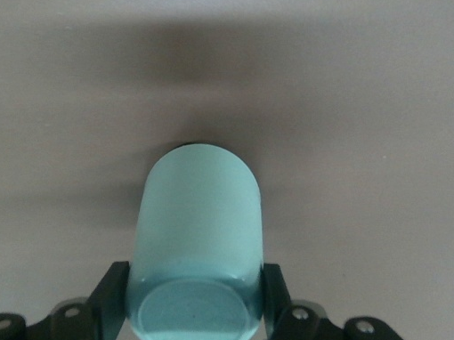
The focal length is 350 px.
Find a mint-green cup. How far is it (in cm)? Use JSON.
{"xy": [194, 296], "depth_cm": 12.8}
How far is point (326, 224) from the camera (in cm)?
22.8
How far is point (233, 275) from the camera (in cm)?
12.7
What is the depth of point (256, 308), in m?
0.134
